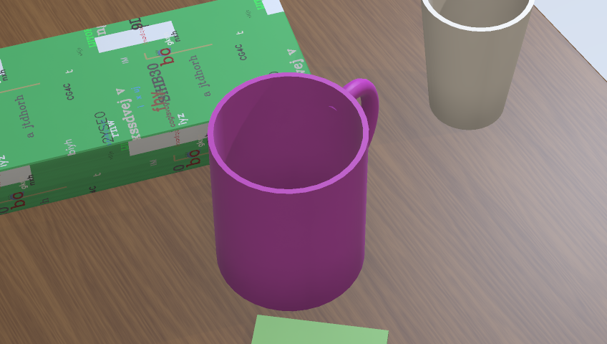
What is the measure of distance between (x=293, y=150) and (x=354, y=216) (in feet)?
0.237

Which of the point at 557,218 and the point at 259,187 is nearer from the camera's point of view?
the point at 259,187

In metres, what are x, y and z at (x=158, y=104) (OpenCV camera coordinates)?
(-0.083, -0.039, 0.991)

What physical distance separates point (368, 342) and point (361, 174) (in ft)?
0.315

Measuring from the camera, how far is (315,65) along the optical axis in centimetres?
106.3

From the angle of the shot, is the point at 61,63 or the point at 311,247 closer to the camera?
the point at 311,247

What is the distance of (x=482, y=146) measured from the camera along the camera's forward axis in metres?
1.019

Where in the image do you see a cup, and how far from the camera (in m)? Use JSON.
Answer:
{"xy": [472, 56], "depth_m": 0.969}

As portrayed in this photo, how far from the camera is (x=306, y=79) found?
3.012ft

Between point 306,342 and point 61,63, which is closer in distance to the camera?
point 306,342

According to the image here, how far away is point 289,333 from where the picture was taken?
3.047 ft

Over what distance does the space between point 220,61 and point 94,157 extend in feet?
0.318

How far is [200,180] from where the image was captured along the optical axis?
100.4 cm

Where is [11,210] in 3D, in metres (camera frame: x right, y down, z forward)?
(-0.167, 0.022, 0.987)

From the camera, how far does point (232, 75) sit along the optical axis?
3.298ft

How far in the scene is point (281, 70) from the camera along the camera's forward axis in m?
1.008

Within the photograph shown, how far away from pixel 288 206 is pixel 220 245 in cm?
7.9

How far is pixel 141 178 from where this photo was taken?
3.285 ft
